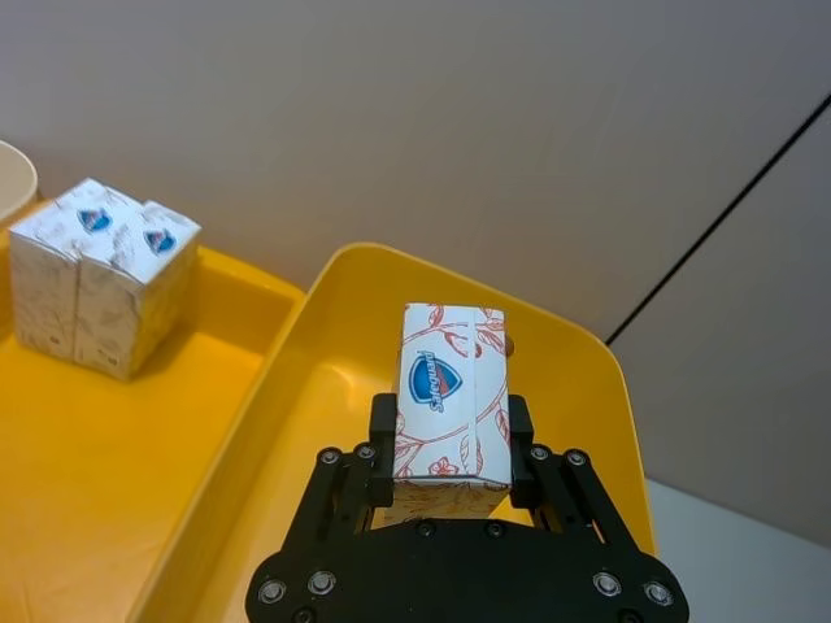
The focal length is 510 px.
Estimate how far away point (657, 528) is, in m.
0.41
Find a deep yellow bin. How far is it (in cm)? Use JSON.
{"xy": [330, 360], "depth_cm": 39.2}
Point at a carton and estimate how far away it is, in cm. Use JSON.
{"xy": [451, 467], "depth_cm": 14.5}
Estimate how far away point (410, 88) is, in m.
0.27
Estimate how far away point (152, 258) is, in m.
0.28
